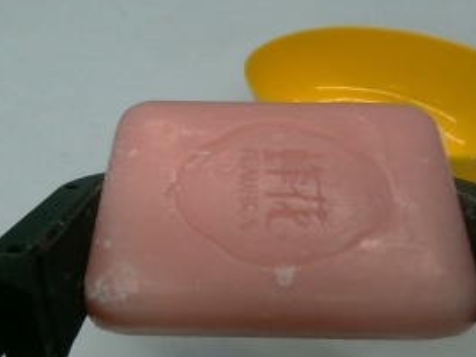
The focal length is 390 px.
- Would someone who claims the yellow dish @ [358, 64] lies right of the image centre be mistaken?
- No.
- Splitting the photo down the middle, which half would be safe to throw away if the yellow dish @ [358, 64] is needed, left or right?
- Left.
